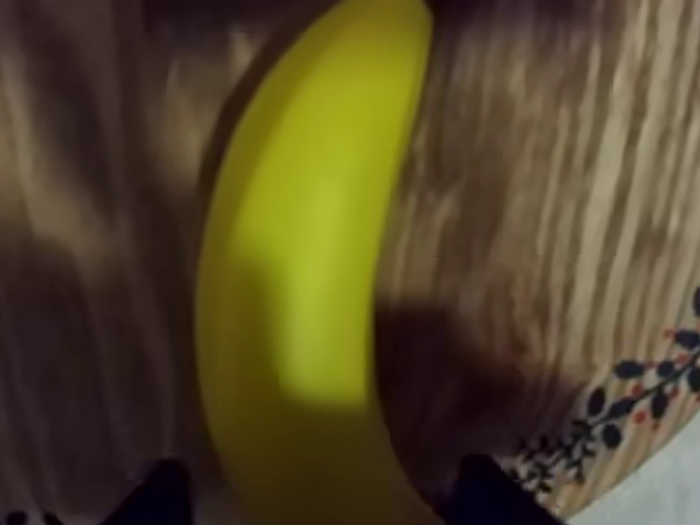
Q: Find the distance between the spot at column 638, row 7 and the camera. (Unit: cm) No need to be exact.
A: ~14 centimeters
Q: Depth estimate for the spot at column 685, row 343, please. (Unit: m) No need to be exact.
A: ~0.18 meters
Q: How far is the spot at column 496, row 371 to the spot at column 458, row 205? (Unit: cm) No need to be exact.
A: ~5 centimeters
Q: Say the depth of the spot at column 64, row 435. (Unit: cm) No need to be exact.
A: ~17 centimeters
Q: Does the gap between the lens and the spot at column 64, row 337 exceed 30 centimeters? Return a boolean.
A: false
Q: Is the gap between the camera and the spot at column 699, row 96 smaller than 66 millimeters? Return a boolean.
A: false
